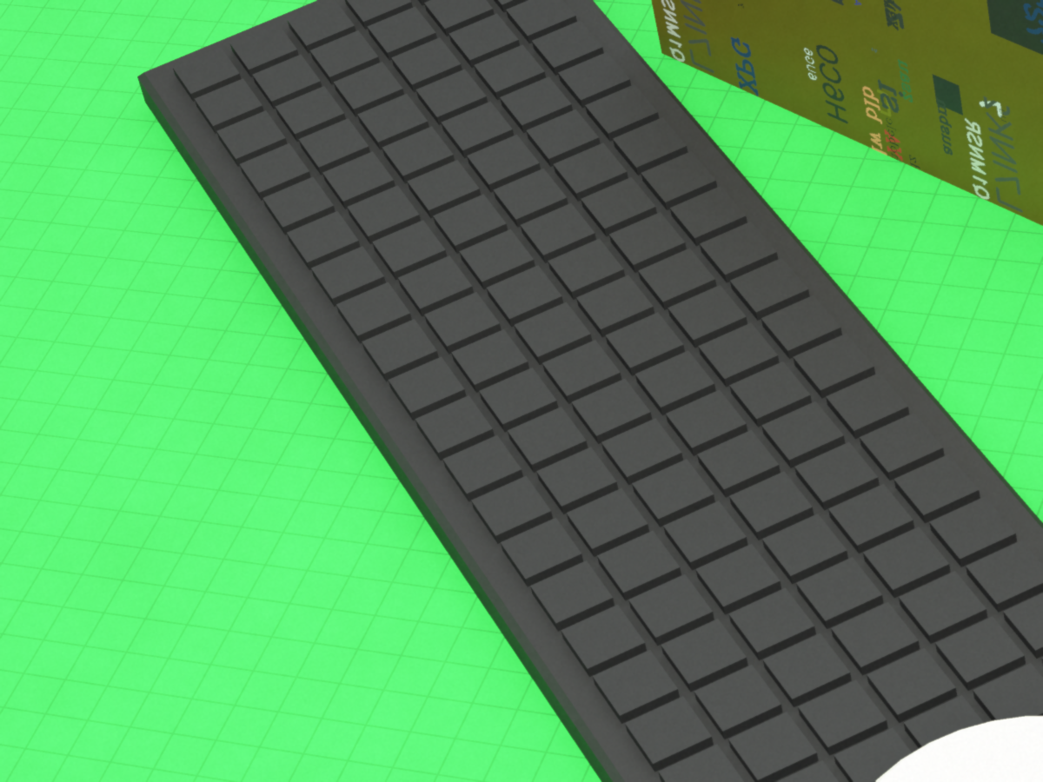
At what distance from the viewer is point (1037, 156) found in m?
1.12

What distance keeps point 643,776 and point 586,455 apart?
114 mm

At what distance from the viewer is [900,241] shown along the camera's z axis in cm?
114.2

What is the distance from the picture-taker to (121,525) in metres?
1.11

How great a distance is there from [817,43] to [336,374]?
0.550 feet

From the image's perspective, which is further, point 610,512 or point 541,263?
point 541,263

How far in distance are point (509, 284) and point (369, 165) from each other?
0.243ft

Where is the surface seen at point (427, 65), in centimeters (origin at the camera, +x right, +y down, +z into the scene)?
(-2.8, -9.6, 121.4)

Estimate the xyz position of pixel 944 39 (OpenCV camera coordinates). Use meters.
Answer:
(0.115, -0.096, 1.116)

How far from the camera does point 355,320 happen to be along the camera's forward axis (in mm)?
1133

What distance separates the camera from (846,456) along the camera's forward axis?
41.61 inches

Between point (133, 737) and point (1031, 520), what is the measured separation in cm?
23.6

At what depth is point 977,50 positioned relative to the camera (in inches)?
43.64

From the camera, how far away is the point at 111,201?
122.1cm

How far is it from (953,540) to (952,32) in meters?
0.16

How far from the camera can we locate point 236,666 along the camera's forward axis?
41.92 inches

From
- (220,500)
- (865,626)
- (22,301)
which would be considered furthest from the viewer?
(22,301)

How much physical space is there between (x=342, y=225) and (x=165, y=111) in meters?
0.09

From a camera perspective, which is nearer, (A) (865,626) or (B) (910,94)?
(A) (865,626)

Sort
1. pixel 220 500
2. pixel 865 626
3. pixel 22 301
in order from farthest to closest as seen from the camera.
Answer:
pixel 22 301
pixel 220 500
pixel 865 626

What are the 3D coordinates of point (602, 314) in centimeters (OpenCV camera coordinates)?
(2.2, -2.1, 111.6)

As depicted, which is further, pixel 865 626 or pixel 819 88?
pixel 819 88

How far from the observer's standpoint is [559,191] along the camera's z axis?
45.61 inches
